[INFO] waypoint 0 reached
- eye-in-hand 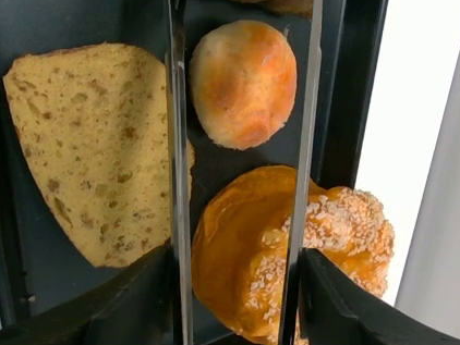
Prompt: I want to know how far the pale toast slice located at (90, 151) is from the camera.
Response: 197 millimeters

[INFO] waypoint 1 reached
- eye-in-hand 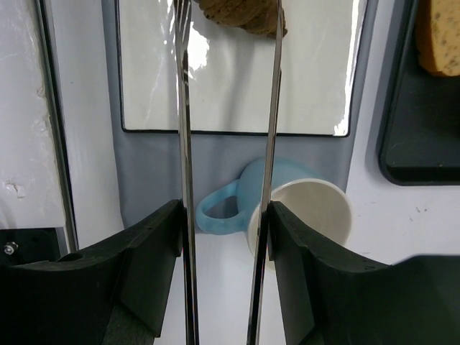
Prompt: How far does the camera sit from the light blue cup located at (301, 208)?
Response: 245 millimeters

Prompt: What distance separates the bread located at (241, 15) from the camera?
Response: 209 millimeters

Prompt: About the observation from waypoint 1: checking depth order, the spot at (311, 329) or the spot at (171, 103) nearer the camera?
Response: the spot at (311, 329)

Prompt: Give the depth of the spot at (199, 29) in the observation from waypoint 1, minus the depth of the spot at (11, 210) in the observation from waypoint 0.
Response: 33 millimeters

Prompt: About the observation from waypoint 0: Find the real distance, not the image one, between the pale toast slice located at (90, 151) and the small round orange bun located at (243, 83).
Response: 80 millimeters

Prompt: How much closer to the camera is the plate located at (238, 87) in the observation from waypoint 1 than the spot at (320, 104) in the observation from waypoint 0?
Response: 48 millimeters

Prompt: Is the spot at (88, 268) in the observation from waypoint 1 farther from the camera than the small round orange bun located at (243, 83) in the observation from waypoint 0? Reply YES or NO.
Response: NO

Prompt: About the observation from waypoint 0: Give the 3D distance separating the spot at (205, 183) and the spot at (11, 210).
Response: 108 millimeters

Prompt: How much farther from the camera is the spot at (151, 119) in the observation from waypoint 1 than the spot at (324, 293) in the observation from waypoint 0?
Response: 156 millimeters

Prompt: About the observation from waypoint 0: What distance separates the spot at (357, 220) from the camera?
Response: 245 millimeters

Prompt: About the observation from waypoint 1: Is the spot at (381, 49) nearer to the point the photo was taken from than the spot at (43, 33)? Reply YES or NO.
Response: NO

